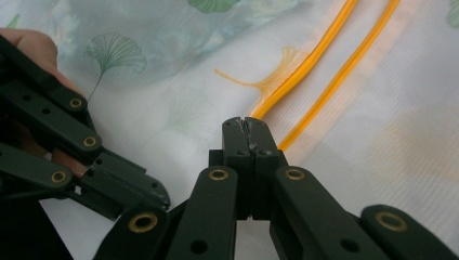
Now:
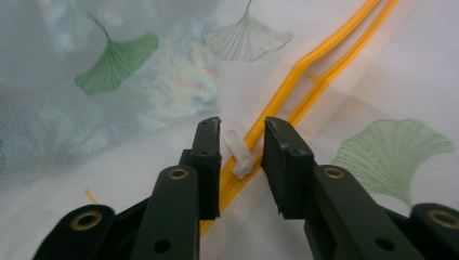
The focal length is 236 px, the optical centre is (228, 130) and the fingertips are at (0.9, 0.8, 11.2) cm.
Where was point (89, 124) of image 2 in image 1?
[203, 33]
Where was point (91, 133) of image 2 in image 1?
[207, 38]
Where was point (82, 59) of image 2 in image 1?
out of view
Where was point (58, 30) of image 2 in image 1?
out of view
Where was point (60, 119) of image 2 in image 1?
[176, 37]
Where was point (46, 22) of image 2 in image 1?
out of view
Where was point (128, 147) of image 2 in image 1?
[242, 40]
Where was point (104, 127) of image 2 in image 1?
[217, 32]
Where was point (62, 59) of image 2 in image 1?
out of view
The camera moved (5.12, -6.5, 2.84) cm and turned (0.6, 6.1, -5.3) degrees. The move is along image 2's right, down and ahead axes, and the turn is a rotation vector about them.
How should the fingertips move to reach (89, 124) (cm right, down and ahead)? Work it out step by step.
In image 1: (203, 33)
Lens distortion: small
With the camera's turn undone = (203, 33) rotated by (-0.6, -6.1, 5.3) degrees = (187, 31)
Disparity in x = 187 - 89 = 98 px
Pixels from centre = 187 - 228 = -41 px
Depth = (focal length × move right - pixels from centre × move ahead) / disparity = (236 × 5.12 - (-41) × 2.84) / 98 = (1208.32 - (-116.44)) / 98 = 1324.76 / 98 = 13.5 cm
Right of the camera = (x - centre x) × depth / focal length = (89 - 228) × 13.5 / 236 = -8.0 cm
Down from the camera = (y - centre y) × depth / focal length = (124 - 130) × 13.5 / 236 = -0.3 cm
From the fingertips = (right, down, depth) - fingertips = (-8.0, -0.3, 13.5) - (0.9, 0.8, 11.2) = (-8.9, -1.1, 2.3) cm
Is that point where the fingertips would close? no
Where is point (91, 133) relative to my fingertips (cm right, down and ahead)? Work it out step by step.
In image 1: (207, 38)
Lens distortion: small
With the camera's turn undone = (207, 38) rotated by (-0.6, -6.1, 5.3) degrees = (190, 37)
Disparity in x = 190 - 91 = 99 px
Pixels from centre = 190 - 228 = -38 px
Depth = (focal length × move right - pixels from centre × move ahead) / disparity = (236 × 5.12 - (-38) × 2.84) / 99 = (1208.32 - (-107.92)) / 99 = 1316.24 / 99 = 13.3 cm
Right of the camera = (x - centre x) × depth / focal length = (91 - 228) × 13.3 / 236 = -7.7 cm
Down from the camera = (y - centre y) × depth / focal length = (133 - 130) × 13.3 / 236 = 0.2 cm
From the fingertips = (right, down, depth) - fingertips = (-7.7, 0.2, 13.3) - (0.9, 0.8, 11.2) = (-8.6, -0.6, 2.1) cm
Is that point where the fingertips would close? no
